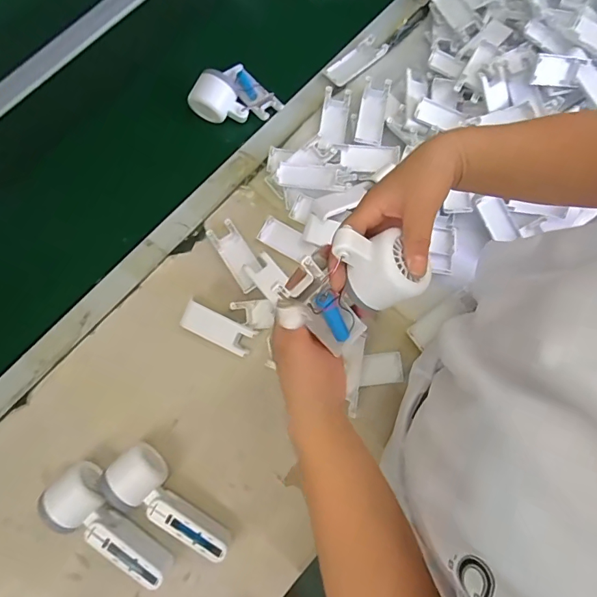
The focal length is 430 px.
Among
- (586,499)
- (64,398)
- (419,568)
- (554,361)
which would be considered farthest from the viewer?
(64,398)

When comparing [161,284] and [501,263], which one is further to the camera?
[161,284]

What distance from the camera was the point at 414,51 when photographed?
2.063 feet

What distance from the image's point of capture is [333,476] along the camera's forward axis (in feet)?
1.130

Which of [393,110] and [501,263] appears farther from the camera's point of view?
[393,110]

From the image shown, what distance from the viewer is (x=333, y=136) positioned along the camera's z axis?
0.615 meters

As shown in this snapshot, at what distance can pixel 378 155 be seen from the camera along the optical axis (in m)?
0.593

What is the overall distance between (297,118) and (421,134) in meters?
0.186

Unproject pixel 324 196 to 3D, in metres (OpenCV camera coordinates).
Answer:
(0.038, -0.144, 0.587)

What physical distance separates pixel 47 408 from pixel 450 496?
20.41 inches

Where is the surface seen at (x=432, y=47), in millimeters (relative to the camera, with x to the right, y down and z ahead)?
(206, -386, 616)

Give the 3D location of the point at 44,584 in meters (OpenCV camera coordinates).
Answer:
(-0.296, 0.331, 0.557)

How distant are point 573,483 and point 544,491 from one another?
14mm

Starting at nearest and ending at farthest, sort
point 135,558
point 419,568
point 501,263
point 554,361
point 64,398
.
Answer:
point 554,361 < point 419,568 < point 501,263 < point 135,558 < point 64,398

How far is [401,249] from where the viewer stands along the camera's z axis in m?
0.328

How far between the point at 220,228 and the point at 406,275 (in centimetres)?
35.6

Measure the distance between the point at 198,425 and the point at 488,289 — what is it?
15.85 inches

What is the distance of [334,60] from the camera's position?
0.639 m

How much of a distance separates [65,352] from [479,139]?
557mm

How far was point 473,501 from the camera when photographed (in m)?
0.246

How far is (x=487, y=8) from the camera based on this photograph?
1.976 ft

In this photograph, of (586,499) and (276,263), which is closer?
(586,499)

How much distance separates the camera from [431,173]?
331 mm
